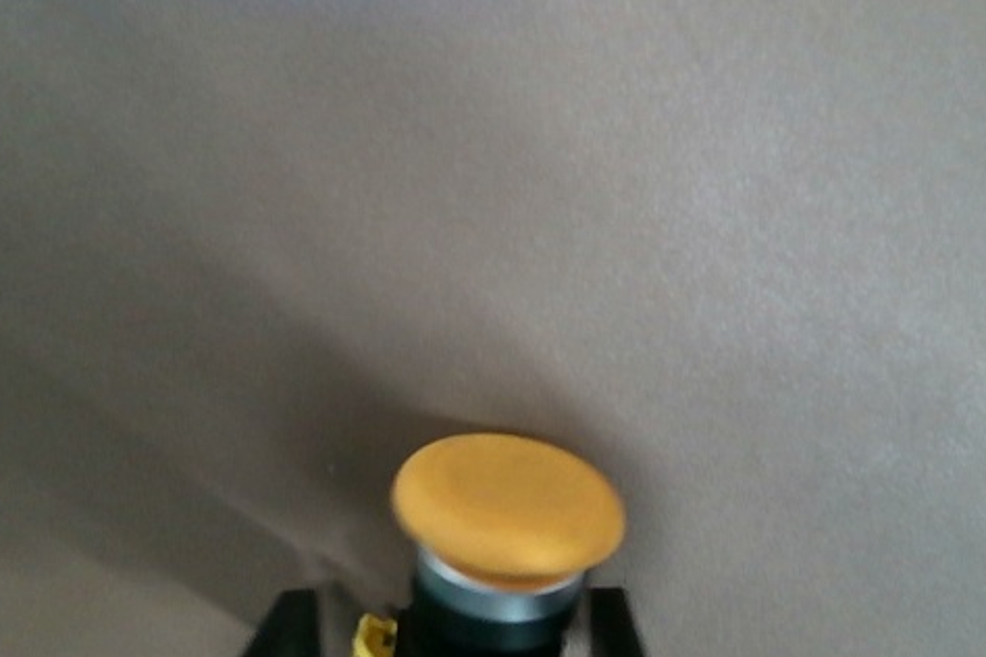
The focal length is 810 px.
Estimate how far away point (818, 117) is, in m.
0.14
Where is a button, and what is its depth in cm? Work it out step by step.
Position in the image: (506, 508)
Endpoints: (398, 473), (615, 546)
Span in pixels = √((615 − 398)² + (546 − 473)²) = 229 px
Real span ≈ 3.8 cm
Distance from the camera = focal length × real span / span in pixels = 810 × 3.8 / 229 = 13.4 cm
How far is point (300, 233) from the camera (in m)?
0.15
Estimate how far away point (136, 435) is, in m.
0.16
